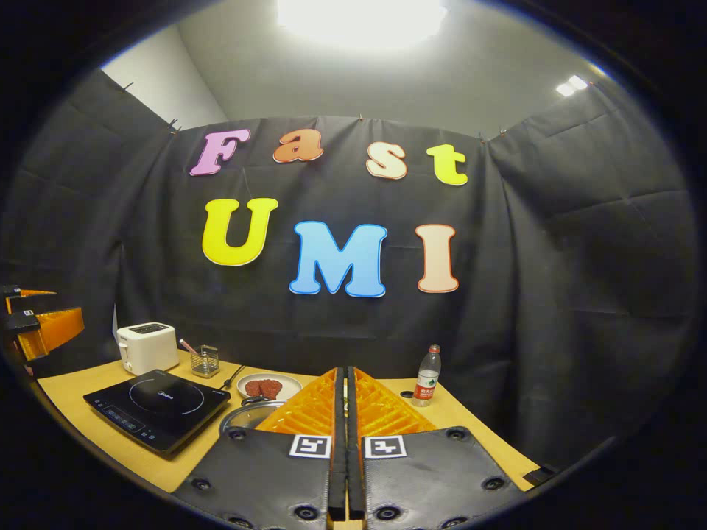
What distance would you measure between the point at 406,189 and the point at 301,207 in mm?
453

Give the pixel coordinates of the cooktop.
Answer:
(157, 405)

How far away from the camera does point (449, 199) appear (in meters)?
0.958

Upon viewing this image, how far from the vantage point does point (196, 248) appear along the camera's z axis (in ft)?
2.771

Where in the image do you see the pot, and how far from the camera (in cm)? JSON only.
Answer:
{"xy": [244, 416], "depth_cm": 35.3}

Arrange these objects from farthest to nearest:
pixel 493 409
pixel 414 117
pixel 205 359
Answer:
pixel 414 117 → pixel 493 409 → pixel 205 359

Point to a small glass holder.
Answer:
[206, 361]

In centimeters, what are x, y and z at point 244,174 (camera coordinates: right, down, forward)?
(-49.5, -47.9, 93.2)

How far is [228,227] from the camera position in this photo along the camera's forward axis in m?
0.874

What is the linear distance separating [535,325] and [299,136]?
1.385 meters

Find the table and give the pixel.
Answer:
(87, 426)

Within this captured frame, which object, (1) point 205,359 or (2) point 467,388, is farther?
(2) point 467,388

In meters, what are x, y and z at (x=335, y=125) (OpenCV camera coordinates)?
(-0.088, -0.830, 1.037)

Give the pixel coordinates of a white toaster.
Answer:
[147,345]

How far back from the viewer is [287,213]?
2.981 feet

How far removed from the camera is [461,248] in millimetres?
911

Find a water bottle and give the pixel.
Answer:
(427, 375)

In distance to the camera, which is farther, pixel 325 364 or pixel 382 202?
pixel 382 202

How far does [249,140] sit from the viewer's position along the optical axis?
97.9 centimetres

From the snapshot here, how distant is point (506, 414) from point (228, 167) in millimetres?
1740

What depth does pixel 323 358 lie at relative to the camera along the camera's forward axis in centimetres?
81.9

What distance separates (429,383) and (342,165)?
3.293ft

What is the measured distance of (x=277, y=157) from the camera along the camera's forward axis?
0.977 m
